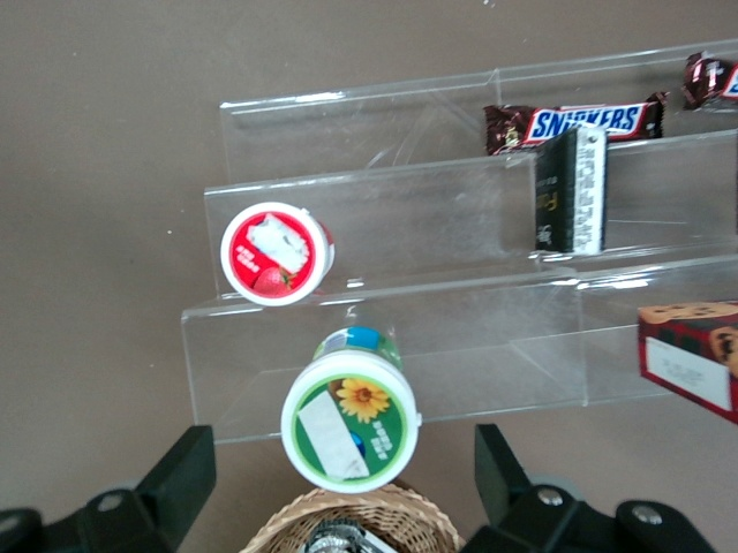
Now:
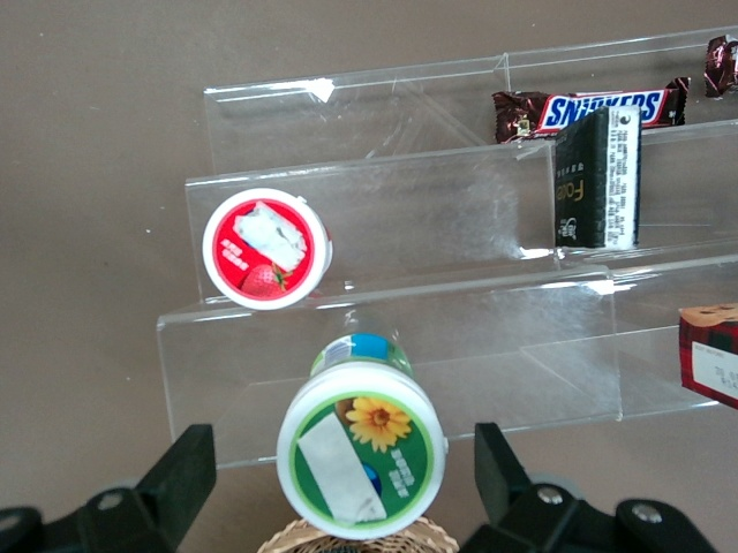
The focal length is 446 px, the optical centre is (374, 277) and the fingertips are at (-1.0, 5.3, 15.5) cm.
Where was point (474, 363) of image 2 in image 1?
[456, 355]
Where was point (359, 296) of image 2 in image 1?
[356, 294]
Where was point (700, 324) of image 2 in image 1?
[653, 321]
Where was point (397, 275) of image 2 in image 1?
[392, 275]
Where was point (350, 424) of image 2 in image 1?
[340, 400]
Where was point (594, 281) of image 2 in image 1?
[561, 283]
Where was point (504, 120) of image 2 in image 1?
[494, 131]
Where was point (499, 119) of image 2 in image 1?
[490, 130]
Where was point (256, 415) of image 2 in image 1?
[267, 397]
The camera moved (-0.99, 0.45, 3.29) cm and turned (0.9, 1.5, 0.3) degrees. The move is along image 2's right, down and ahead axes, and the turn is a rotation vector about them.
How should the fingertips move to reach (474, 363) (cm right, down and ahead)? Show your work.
In image 1: (456, 355)
Lens distortion: small
With the camera's turn undone = (456, 355) rotated by (-0.9, -1.5, -0.3) degrees = (445, 361)
Parallax in x = 445 - 474 = -29 px
Pixels from centre = 445 - 374 = 71 px
Depth = (focal length * move right - pixels from centre * move ahead) / parallax = (446 * (-0.99) - 71 * 3.29) / (-29) = (-441.54 - 233.59) / (-29) = -675.13 / (-29) = 23.3 cm
Right of the camera = (x - centre x) * depth / focal length = (474 - 374) * 23.3 / 446 = 5.2 cm
Down from the camera = (y - centre y) * depth / focal length = (363 - 277) * 23.3 / 446 = 4.5 cm
Offset = (right, down, depth) - fingertips = (5.2, 4.5, 23.3) - (-1.0, 5.3, 15.5) = (6.2, -0.8, 7.8) cm
Between the fingers? no
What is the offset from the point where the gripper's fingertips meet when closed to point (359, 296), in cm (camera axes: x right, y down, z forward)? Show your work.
In image 1: (356, 294)
Lens distortion: small
With the camera's turn undone = (356, 294) rotated by (-0.9, -1.5, -0.3) degrees = (344, 301)
Parallax in x = 344 - 359 = -15 px
Pixels from centre = 344 - 374 = -30 px
Depth = (focal length * move right - pixels from centre * move ahead) / parallax = (446 * (-0.99) - (-30) * 3.29) / (-15) = (-441.54 - (-98.7)) / (-15) = -342.84 / (-15) = 22.9 cm
Right of the camera = (x - centre x) * depth / focal length = (359 - 374) * 22.9 / 446 = -0.8 cm
Down from the camera = (y - centre y) * depth / focal length = (296 - 277) * 22.9 / 446 = 1.0 cm
Offset = (right, down, depth) - fingertips = (-0.8, 1.0, 22.9) - (-1.0, 5.3, 15.5) = (0.2, -4.3, 7.4) cm
Between the fingers? no
